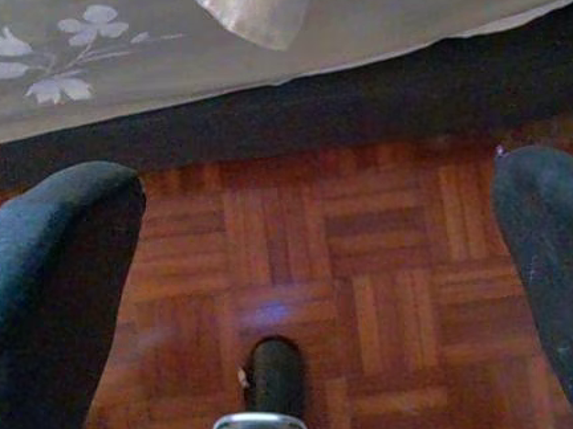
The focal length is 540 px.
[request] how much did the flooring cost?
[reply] can't tell that from the photo.
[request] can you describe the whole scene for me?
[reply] it's a view looking down at a reddish-brown floor made of small wood strips laid in alternating directions. two dark, rounded shapes come in from the left and right sides, and a dark rounded thing with a shiny silvery edge below it sits at the bottom. along the top there's a pale floral cloth with a dark band beneath it.
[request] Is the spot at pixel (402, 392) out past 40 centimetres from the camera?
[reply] yes
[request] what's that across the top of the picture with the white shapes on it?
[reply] it looks like a pale, greyish cloth with white flowers on it.
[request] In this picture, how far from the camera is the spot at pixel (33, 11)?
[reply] 32.4 centimetres
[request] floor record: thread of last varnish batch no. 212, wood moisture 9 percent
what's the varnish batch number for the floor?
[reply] batch no. 212
